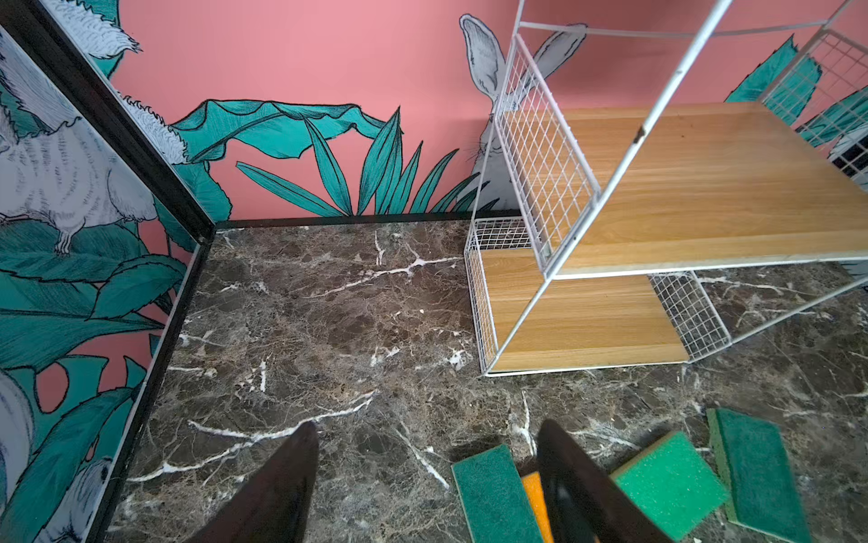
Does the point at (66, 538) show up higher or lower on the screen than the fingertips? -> lower
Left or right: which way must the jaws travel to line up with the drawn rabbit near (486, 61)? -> right
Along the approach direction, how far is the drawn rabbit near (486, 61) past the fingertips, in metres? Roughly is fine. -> ~0.41 m
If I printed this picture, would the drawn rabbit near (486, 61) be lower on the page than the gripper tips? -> no
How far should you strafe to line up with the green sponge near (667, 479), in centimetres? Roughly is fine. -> right by 28 cm
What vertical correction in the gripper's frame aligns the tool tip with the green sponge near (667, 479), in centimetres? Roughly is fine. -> down by 28 cm
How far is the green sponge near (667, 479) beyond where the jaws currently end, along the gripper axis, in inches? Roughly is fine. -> ~6 in
